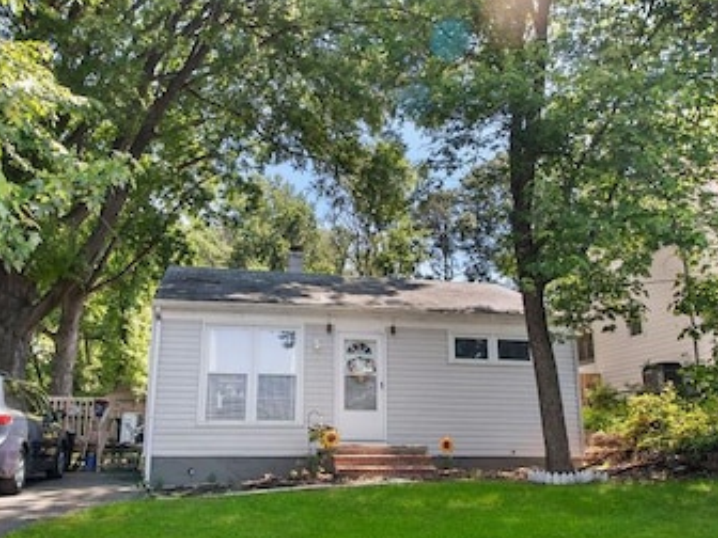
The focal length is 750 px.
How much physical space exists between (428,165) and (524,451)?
5.54 meters

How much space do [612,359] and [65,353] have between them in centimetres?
1671

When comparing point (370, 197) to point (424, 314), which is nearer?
point (424, 314)

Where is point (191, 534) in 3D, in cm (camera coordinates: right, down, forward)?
(-161, 251, 732)

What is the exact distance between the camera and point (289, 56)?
51.3 feet

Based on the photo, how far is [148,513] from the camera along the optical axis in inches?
334

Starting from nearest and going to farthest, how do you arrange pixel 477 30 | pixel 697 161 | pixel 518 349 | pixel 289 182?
pixel 697 161, pixel 477 30, pixel 518 349, pixel 289 182

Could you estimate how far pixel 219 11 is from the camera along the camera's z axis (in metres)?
14.8

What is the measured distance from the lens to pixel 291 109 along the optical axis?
17.3m

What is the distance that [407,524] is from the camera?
7.81m

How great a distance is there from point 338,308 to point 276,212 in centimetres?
1791

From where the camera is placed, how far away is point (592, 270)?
10.6 m

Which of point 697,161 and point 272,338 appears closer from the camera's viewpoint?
point 697,161

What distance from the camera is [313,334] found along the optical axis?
12.9 m

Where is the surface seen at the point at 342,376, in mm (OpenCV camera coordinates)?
(-289, 1827, 13068)

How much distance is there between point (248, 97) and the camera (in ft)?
57.7

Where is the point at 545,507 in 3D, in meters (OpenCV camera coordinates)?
(2.09, 2.65, 8.74)

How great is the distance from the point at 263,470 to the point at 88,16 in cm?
814

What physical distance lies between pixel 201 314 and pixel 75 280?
546 centimetres

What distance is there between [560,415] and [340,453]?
11.3 ft

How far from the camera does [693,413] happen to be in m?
13.5

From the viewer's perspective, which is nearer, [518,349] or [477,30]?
[477,30]

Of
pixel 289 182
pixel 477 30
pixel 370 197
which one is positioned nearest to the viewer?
pixel 477 30
